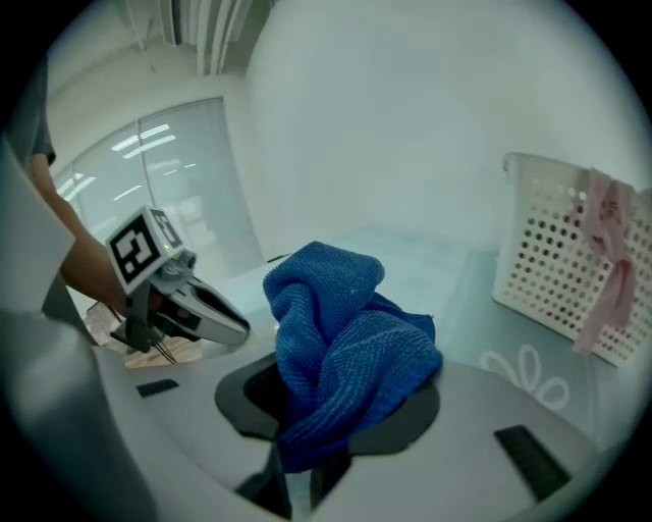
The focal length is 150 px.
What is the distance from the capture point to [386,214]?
53.5cm

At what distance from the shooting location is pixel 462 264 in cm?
29.0

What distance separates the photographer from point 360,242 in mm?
503

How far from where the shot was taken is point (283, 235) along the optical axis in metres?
1.406

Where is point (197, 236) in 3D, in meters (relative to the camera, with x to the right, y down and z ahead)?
(-1.554, -0.290, 1.515)

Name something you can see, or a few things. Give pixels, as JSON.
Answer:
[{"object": "blue cloth", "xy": [341, 351]}]

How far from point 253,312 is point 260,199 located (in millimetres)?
1707

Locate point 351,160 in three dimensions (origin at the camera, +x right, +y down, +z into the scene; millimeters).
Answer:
(102, -403, 555)

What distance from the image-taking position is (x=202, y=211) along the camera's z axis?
146.4 centimetres

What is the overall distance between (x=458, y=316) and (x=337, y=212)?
671 millimetres

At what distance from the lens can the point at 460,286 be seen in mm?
234

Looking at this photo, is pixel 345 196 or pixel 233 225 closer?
pixel 345 196

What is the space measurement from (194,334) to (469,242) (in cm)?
59.0

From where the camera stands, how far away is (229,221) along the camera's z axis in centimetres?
169.3

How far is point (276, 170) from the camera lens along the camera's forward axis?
1.104 metres

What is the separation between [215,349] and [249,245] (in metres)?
2.002

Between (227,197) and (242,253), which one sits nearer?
(227,197)

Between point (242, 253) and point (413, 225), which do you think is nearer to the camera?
point (413, 225)
